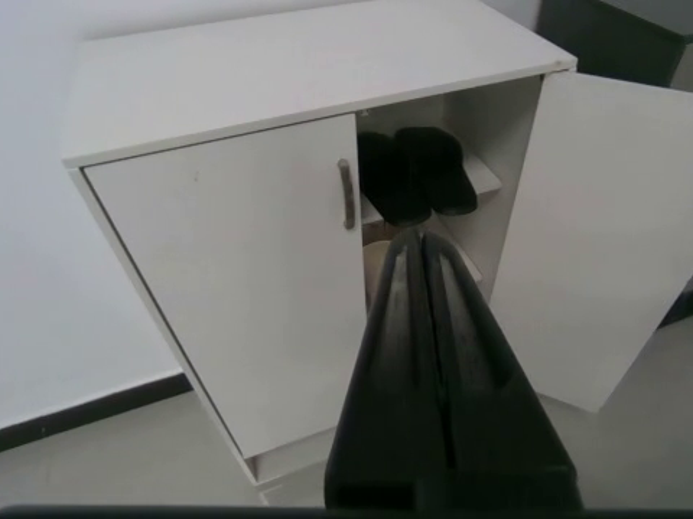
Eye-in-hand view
Prompt: Work out how far the surface at x=29, y=273 is from the surface at x=605, y=172.
Response: approx. 0.85 meters

Prompt: Can you tell how far the surface at x=75, y=436 is from the camera?
Response: approx. 1.05 meters

Prompt: Need the farther of the surface at x=578, y=218 and the surface at x=523, y=291 from the camera.
Response: the surface at x=523, y=291

Prompt: ok so the surface at x=532, y=130 and the surface at x=29, y=273, which one is further away from the camera in this shot
Response: the surface at x=29, y=273

Prompt: Camera distance of the surface at x=264, y=59?
Response: approx. 0.51 meters

Prompt: i need the depth for the surface at x=605, y=172
Response: approx. 0.55 meters

Prompt: What is the distance between the surface at x=532, y=130 and the surface at x=578, y=218, measured point to point?
Response: approx. 0.14 meters

Prompt: What is the Euclidean distance between the surface at x=75, y=436 and the surface at x=264, y=59?
Response: approx. 0.93 meters

